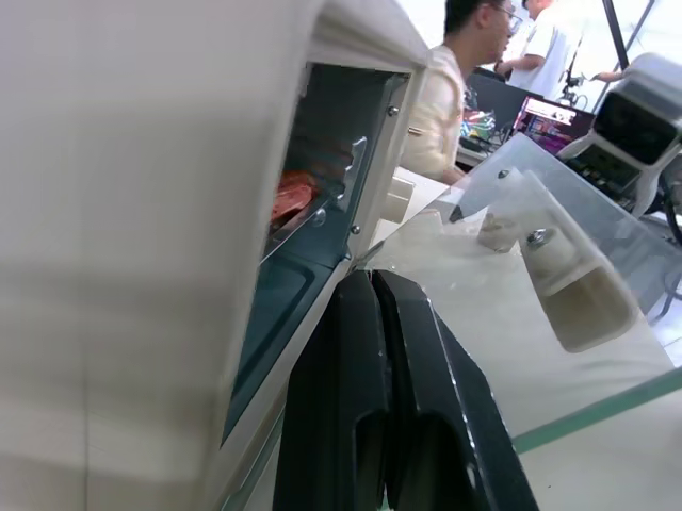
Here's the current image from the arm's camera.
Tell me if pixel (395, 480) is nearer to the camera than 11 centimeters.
yep

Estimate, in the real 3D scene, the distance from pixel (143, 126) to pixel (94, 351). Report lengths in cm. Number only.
4.5

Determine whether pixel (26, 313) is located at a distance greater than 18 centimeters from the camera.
nope

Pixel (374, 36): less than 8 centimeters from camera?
nope

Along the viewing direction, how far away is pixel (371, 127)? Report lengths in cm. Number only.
27.2

